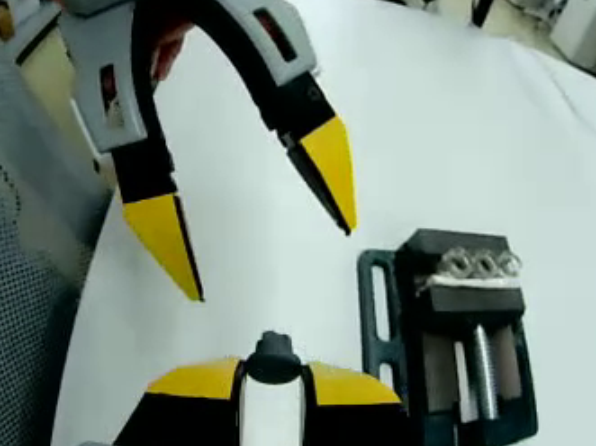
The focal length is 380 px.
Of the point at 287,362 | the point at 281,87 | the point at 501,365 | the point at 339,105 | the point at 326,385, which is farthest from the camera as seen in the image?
the point at 339,105

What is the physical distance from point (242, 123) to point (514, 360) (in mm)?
294

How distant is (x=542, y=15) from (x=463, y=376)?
438.7 centimetres

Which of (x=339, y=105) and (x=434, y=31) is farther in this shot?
(x=434, y=31)

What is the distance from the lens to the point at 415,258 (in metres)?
0.243

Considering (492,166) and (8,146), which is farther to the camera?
(492,166)

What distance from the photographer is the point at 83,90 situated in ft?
0.404

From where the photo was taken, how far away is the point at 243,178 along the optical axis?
29.5 centimetres

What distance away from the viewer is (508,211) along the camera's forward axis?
0.338m

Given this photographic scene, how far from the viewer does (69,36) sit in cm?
11.7

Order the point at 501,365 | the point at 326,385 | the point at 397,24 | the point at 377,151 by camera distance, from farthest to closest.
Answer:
the point at 397,24, the point at 377,151, the point at 501,365, the point at 326,385

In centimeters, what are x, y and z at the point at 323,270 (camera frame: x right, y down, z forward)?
(1.8, 3.3, 26.4)

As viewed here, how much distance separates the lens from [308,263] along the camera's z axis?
265mm

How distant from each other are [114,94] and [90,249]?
17.6cm

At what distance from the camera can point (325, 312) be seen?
0.811 ft

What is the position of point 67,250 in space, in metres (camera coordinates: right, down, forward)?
(-0.168, 0.025, 0.245)

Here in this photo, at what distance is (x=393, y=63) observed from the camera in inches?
17.60

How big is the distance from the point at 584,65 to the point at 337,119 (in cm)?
414.8

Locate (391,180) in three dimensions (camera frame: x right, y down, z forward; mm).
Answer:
(82, -36, 327)

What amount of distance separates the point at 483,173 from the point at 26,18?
2018 mm

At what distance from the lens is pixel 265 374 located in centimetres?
12.3

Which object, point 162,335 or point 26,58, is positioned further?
point 26,58

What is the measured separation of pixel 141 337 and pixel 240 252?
8.8cm
